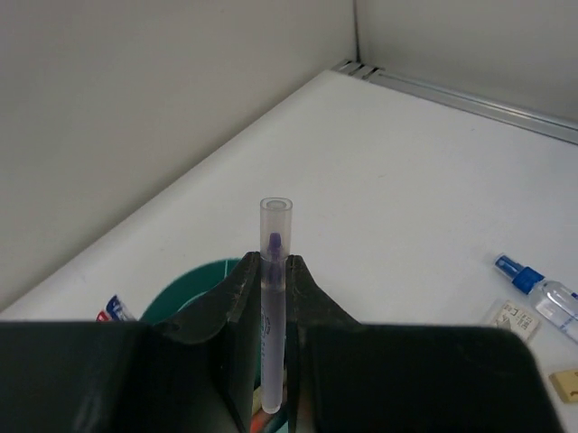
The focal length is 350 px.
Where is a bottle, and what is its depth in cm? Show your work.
Pixel: (553, 299)
Opposite edges: (533, 305), (553, 281)
Span in the image = √((553 - 533)² + (305 - 281)²) = 31 px
Physical span ≈ 2.8 cm
Distance from the camera = focal length × physical span / span in the image = 350 × 2.8 / 31 = 31.6 cm
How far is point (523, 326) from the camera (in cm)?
30.5
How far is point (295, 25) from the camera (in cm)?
55.5
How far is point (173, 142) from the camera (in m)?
0.496
